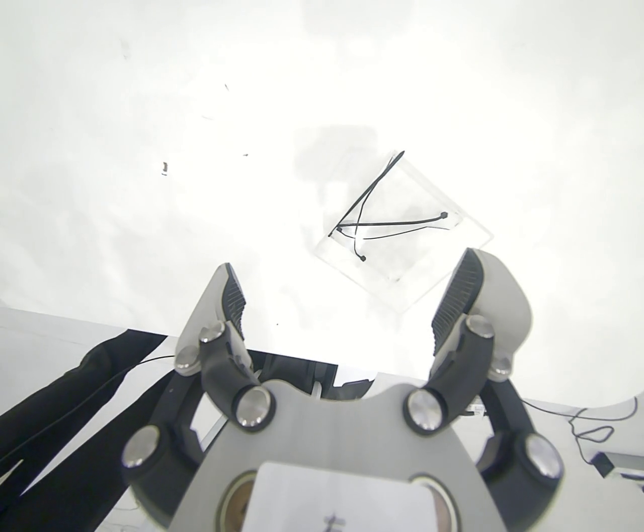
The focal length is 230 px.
Which object has the greater depth, the spot at [414, 149] or the spot at [384, 310]?
The spot at [384, 310].

Which object has the greater depth, the spot at [475, 36] or the spot at [178, 384]?
The spot at [475, 36].

Which object has the greater depth, the spot at [537, 296] or the spot at [162, 325]?
The spot at [162, 325].

How much distance separates the camera from the spot at [319, 419] (cm)? A rough figure will do.
~6 cm.

Straight-line distance, the spot at [414, 149] to the spot at [319, 419] (cm)? A rough figure will do.
~18 cm.

